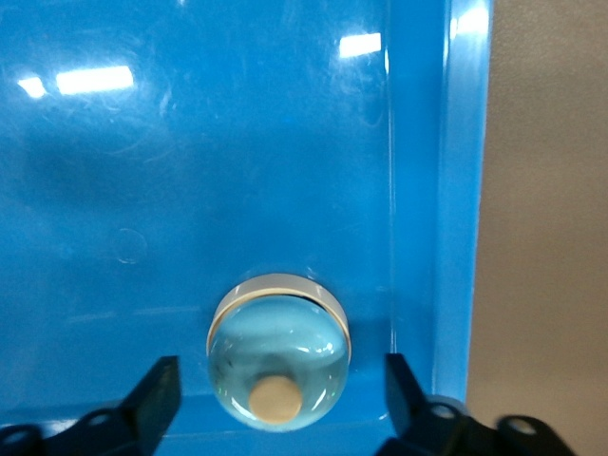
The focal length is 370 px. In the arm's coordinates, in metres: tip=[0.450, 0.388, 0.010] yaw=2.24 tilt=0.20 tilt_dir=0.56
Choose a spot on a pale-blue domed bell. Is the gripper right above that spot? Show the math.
Pale-blue domed bell: at (279, 353)
Where the gripper would land: (281, 363)
Error right in the image ≈ 0.002 m
Error up in the image ≈ 0.022 m
Image right, in the arm's axes = (cos(yaw), sin(yaw)) = (cos(2.24), sin(2.24)) = (-0.620, 0.784)
Image up, in the arm's axes = (-sin(yaw), cos(yaw)) = (-0.784, -0.620)
Move = error right × image right + error up × image up = 0.002 × (-0.620, 0.784) + 0.022 × (-0.784, -0.620) = (-0.018, -0.012) m
Target = tip + move = (0.450, 0.388) + (-0.018, -0.012) = (0.432, 0.376) m
Length of the move = √((-0.018)² + (-0.012)²) = 0.022 m
Lined up (within 0.02 m)? 0.022 ≥ 0.02, so no
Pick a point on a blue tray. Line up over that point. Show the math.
Blue tray: at (142, 190)
Where the gripper would land: (281, 363)
Error right in the image ≈ -0.055 m
Error up in the image ≈ 0.077 m
Image right, in the arm's axes = (cos(yaw), sin(yaw)) = (cos(2.24), sin(2.24)) = (-0.620, 0.784)
Image up, in the arm's axes = (-sin(yaw), cos(yaw)) = (-0.784, -0.620)
Move = error right × image right + error up × image up = -0.055 × (-0.620, 0.784) + 0.077 × (-0.784, -0.620) = (-0.026, -0.091) m
Target = tip + move = (0.450, 0.388) + (-0.026, -0.091) = (0.424, 0.297) m
Length of the move = √((-0.026)² + (-0.091)²) = 0.095 m
Lined up before the move (within 0.02 m)? 0.095 ≥ 0.02, so no
